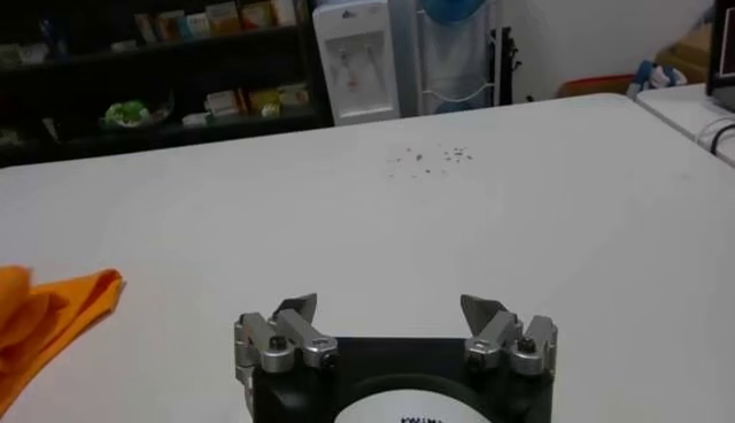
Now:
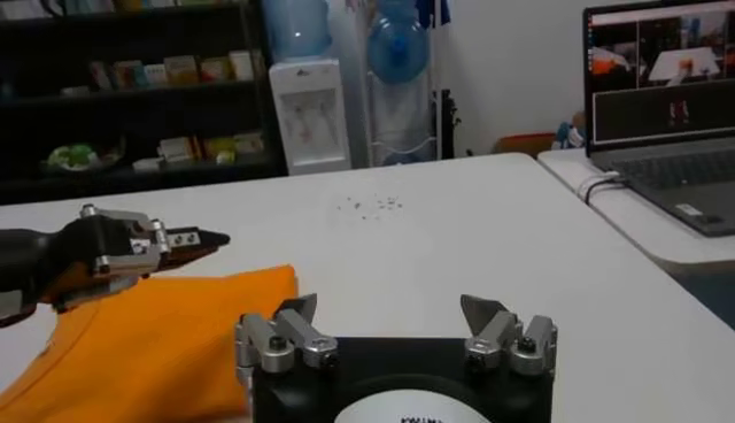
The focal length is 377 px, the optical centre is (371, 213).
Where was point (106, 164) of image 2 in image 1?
[157, 120]
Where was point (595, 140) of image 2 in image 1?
[722, 73]
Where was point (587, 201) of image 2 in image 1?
[713, 150]
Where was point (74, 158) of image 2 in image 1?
[127, 114]
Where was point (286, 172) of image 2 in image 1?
[332, 124]
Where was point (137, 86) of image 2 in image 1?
[180, 38]
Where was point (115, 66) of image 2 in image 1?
[158, 17]
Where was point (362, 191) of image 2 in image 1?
[421, 141]
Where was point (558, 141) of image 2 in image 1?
[637, 84]
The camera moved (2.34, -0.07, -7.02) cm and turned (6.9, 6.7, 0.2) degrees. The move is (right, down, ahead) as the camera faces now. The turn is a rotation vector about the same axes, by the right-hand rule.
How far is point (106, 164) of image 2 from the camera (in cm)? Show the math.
Match in image 1: (157, 120)
Lens distortion: small
With the camera's turn undone = (157, 120) rotated by (-6.9, -6.7, -0.2) degrees = (100, 163)
Disparity in x = 100 - 106 = -6 px, too small to triangulate
Depth by eye: about 186.7 cm
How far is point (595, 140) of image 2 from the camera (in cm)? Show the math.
Match in image 1: (722, 73)
Lens distortion: small
With the camera's turn undone = (722, 73) rotated by (-6.9, -6.7, -0.2) degrees = (637, 132)
Disparity in x = 637 - 595 = 42 px
Pixels from centre = 637 - 371 = 266 px
Depth = (focal length * move right - pixels from centre * move ahead) / disparity = (377 * 2.34 - 266 * (-7.02)) / 42 = (882.18 - (-1867.32)) / 42 = 2749.5 / 42 = 65.5 cm
